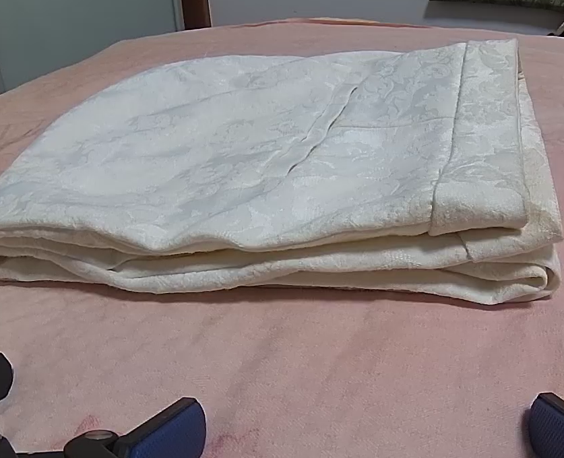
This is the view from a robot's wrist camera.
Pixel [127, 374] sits 169 millimeters from the camera.
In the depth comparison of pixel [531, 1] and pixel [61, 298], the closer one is pixel [61, 298].
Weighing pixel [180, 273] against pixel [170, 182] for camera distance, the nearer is pixel [180, 273].
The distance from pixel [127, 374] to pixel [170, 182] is 100 millimeters.
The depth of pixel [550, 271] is 165 millimeters.
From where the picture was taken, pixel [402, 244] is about 173 millimeters away.
